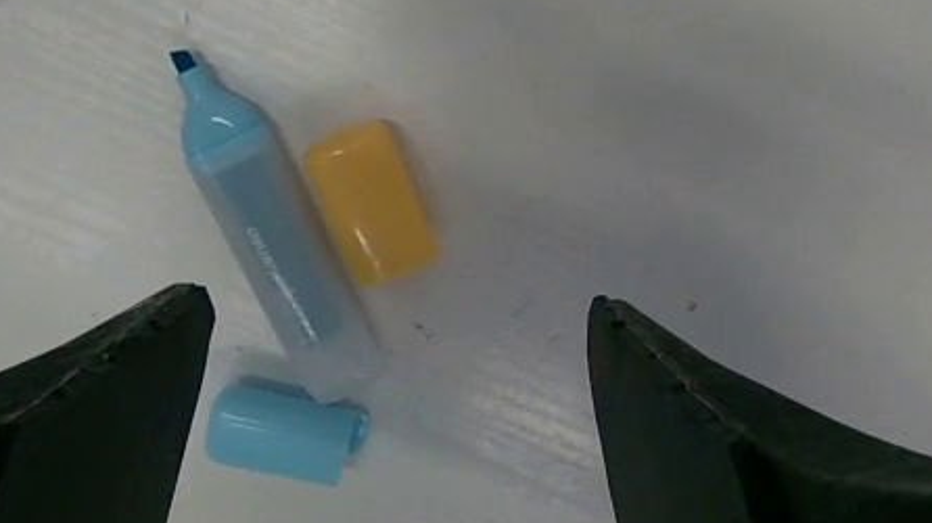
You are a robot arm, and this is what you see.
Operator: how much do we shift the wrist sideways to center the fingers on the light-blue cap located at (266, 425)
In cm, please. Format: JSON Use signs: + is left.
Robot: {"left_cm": 3.8}
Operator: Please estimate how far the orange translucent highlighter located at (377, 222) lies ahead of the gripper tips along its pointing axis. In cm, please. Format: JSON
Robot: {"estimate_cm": 5.1}
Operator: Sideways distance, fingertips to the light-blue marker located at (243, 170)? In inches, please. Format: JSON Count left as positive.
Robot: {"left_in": 1.6}
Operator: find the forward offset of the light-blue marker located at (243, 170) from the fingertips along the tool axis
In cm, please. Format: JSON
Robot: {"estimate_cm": 6.1}
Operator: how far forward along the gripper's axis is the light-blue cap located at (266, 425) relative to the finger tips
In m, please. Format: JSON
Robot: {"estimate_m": 0.018}
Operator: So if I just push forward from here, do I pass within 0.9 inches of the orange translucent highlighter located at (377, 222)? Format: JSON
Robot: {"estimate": false}
